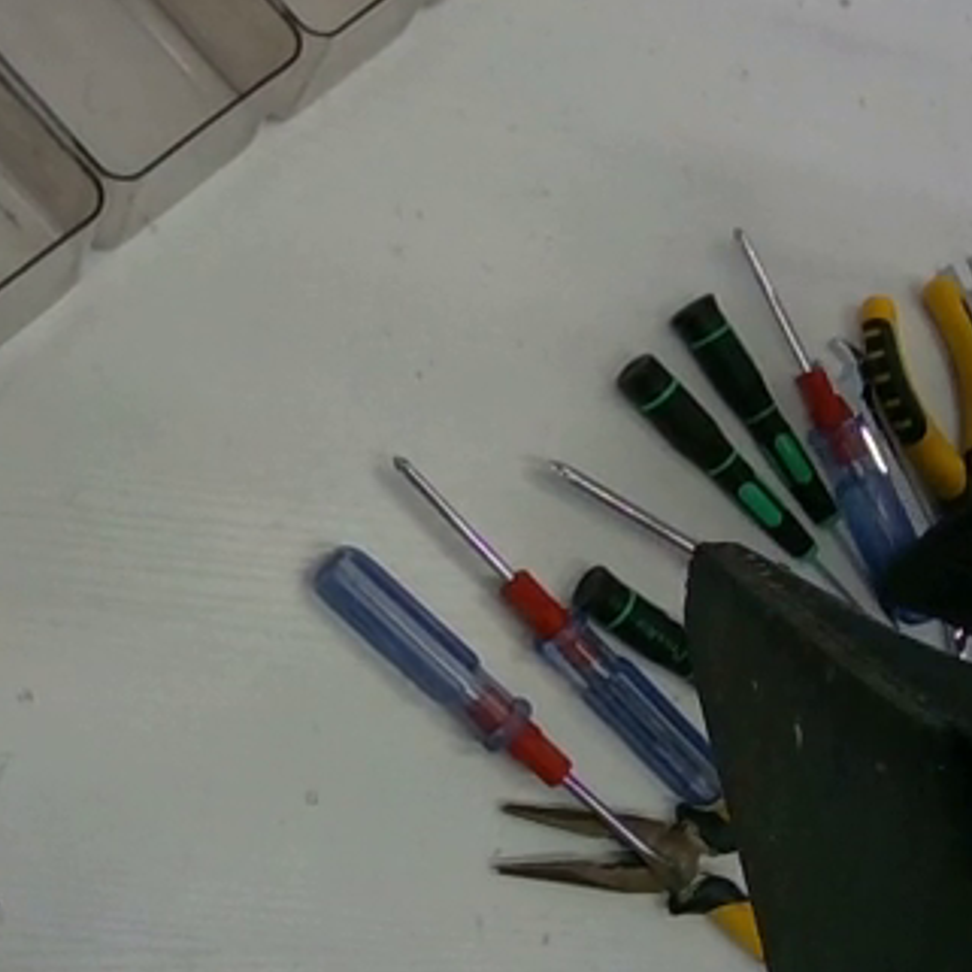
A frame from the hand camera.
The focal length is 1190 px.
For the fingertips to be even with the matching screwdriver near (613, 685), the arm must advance one hundred millimetres.
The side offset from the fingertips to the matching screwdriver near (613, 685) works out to eighty-four millimetres right.
